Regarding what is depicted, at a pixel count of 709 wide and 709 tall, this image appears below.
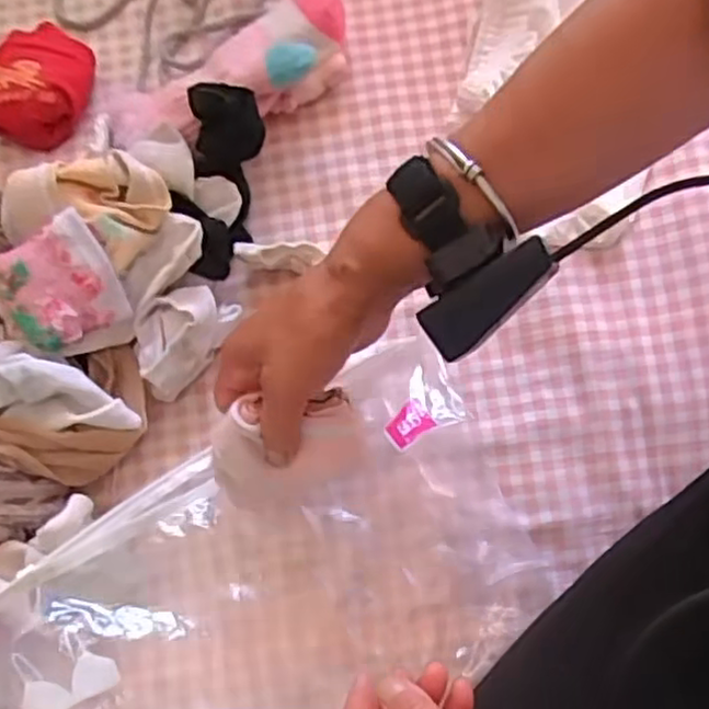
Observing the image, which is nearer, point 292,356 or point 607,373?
point 292,356

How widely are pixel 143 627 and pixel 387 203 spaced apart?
0.28m

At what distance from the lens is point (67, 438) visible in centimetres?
47.5

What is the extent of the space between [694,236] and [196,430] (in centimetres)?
38.6

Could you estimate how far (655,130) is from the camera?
0.36m

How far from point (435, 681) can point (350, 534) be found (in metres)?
0.16

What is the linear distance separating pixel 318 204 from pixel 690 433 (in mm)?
328

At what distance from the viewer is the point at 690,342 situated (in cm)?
52.7

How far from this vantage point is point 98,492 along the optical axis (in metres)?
0.51

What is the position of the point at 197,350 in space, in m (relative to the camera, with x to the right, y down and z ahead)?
(-0.103, 0.006, 0.512)

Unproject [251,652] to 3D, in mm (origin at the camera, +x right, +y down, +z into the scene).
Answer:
(-70, 203, 456)

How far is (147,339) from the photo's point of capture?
0.52 m

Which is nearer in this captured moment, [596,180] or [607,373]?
[596,180]

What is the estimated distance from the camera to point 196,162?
0.58m

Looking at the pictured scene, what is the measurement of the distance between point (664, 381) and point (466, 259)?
0.23m

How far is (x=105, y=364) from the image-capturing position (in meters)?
0.52

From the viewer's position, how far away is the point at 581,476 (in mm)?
501

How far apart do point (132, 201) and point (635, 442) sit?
0.38 metres

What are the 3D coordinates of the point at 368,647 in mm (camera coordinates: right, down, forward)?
(10, 198, 450)

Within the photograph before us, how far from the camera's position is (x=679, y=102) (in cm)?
35.0
